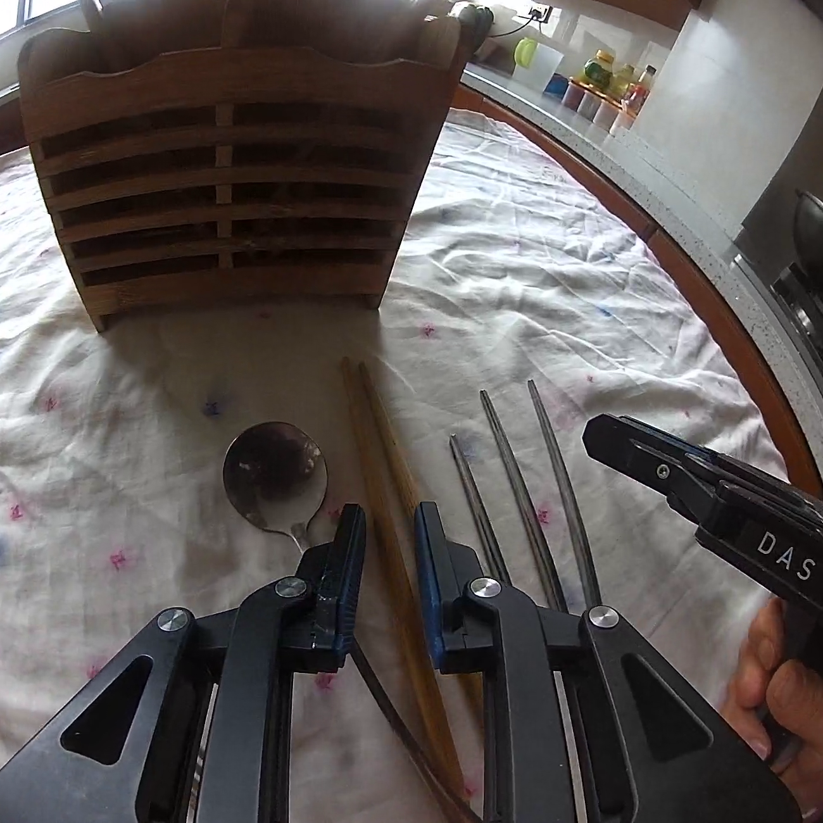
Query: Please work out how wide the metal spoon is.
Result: 1.4 inches
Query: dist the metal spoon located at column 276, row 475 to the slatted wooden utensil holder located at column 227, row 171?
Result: 4.1 inches
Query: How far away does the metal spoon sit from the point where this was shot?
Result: 4.7 inches
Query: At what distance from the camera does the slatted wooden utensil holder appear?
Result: 4.1 inches
